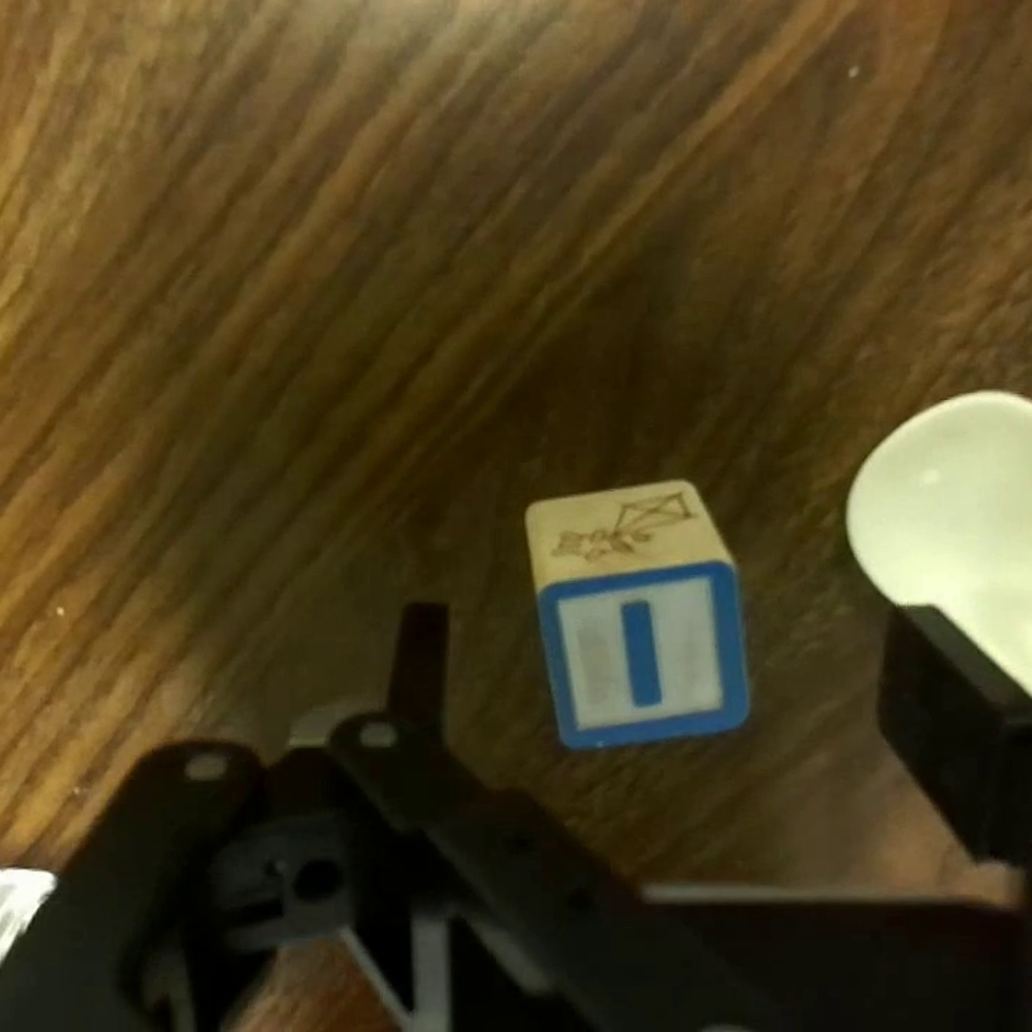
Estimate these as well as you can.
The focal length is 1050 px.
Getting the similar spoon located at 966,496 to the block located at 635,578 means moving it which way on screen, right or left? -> left
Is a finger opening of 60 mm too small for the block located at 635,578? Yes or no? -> No
